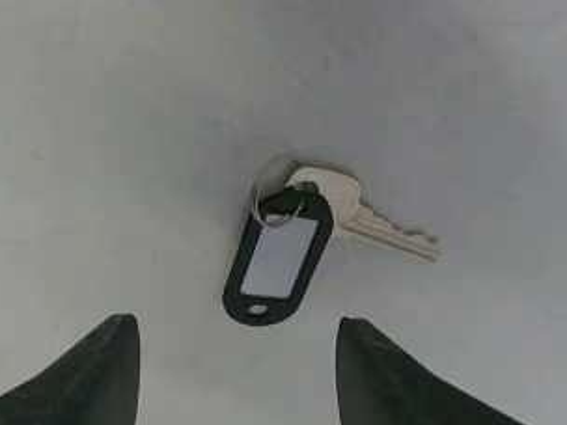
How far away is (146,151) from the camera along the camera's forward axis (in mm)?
170

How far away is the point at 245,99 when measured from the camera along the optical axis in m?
0.165

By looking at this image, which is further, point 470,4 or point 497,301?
point 497,301

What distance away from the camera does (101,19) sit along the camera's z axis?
0.487 ft

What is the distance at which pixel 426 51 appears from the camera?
0.164 metres

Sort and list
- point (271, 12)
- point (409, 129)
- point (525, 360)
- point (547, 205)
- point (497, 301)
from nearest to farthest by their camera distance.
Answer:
point (271, 12), point (409, 129), point (547, 205), point (497, 301), point (525, 360)

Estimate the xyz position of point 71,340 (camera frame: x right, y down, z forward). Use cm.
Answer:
(-6.0, 3.6, 20.5)

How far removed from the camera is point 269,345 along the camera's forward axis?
8.62 inches

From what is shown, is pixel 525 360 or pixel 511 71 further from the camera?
pixel 525 360

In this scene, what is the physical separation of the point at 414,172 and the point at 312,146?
28mm

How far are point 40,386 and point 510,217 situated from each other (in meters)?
0.140

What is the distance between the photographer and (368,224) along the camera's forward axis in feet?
0.632

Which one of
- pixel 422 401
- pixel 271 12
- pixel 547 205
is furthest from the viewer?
pixel 547 205

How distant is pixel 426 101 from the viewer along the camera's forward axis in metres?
0.172

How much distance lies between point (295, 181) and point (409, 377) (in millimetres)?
84

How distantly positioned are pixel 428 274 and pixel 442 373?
0.048m

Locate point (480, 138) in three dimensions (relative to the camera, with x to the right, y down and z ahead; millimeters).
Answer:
(48, -18, 181)

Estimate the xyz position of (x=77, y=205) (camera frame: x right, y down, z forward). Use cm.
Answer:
(-5.0, -0.2, 17.6)

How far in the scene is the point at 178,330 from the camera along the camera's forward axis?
0.209 metres

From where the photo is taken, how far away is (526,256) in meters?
0.210

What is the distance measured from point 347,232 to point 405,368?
87 mm

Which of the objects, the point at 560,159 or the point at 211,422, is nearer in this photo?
the point at 560,159
